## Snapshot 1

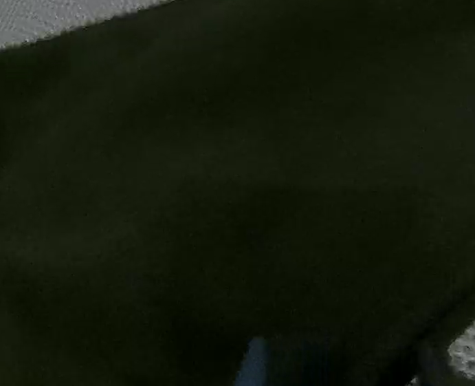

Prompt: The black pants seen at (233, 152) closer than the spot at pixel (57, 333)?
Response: No.

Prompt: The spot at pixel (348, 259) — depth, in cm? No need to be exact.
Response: 14

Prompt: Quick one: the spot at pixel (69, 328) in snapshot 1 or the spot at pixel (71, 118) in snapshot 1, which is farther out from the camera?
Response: spot at pixel (71, 118) in snapshot 1

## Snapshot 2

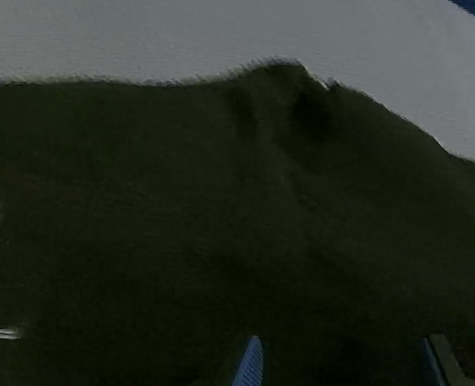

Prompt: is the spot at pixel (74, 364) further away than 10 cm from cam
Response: Yes.

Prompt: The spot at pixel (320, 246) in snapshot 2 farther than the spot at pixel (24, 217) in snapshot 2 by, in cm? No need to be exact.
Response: 4

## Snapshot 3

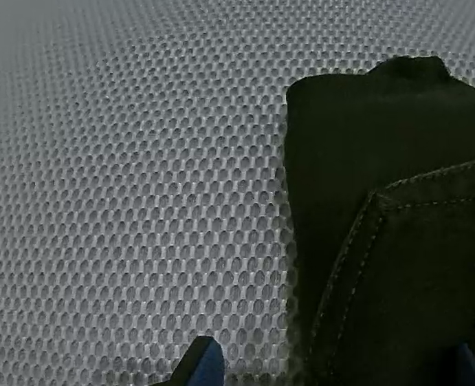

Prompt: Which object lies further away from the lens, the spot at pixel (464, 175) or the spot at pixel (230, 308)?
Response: spot at pixel (230, 308)

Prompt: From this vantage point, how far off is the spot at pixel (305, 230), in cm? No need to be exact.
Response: 14

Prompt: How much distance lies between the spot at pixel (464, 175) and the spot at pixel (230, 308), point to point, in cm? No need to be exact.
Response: 9

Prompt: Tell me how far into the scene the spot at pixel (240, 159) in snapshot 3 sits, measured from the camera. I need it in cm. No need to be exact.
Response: 18

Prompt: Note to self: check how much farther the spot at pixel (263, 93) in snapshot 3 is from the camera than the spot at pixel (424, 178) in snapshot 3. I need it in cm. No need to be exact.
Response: 6

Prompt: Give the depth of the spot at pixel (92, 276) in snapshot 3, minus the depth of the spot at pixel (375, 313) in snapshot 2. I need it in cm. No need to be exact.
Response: -4

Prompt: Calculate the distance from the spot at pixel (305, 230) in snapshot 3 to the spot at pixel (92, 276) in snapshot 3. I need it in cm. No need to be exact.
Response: 9

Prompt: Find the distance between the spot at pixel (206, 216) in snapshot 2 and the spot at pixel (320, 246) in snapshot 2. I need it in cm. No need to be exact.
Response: 6

